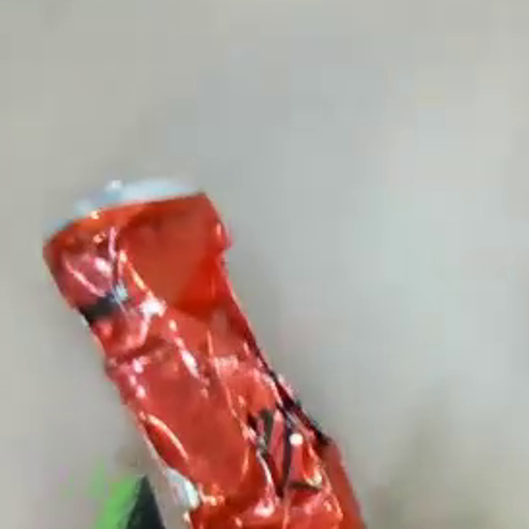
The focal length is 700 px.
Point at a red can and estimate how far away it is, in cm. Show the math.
Position in the image: (210, 398)
Opposite edges: (136, 420), (265, 357)
Span in pixels = √((265 - 136)² + (420 - 357)²) = 144 px
True span ≈ 4.3 cm
Depth = focal length · true span / span in pixels = 700 · 4.3 / 144 = 20.9 cm
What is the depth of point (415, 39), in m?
0.245
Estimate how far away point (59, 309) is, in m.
0.232
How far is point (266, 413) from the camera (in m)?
0.196
